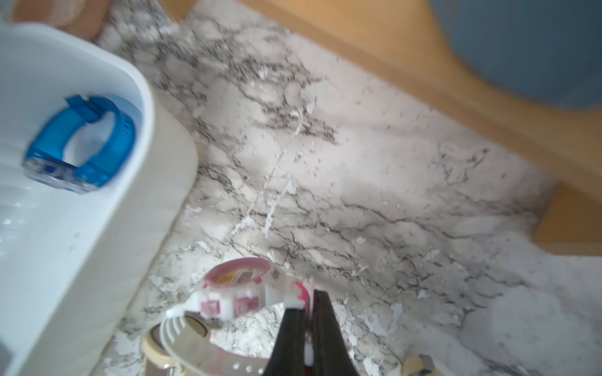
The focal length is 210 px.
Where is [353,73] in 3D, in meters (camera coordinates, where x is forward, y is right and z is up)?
(0.182, 0.044, 0.091)

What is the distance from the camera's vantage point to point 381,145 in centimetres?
16.5

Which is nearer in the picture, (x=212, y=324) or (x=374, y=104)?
(x=212, y=324)

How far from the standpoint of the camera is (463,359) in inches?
5.11

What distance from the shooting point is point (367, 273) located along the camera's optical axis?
14.6 centimetres

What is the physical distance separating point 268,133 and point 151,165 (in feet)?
0.286

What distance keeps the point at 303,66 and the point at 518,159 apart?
17.9 cm

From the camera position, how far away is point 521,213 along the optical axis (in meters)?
0.144

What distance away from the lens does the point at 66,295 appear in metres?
0.099

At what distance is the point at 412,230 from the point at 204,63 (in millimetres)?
225

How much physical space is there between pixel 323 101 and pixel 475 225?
14.1cm

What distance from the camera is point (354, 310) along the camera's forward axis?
0.465ft

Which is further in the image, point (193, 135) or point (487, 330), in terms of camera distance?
point (193, 135)

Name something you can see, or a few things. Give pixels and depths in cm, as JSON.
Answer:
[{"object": "blue watch", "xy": [81, 146], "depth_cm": 18.9}]

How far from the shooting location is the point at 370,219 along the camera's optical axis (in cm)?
15.3

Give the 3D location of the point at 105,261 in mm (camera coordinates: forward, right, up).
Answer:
(112, -105, -37)

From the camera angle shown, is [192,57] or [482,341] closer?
[482,341]

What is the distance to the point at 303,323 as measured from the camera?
7.6 cm
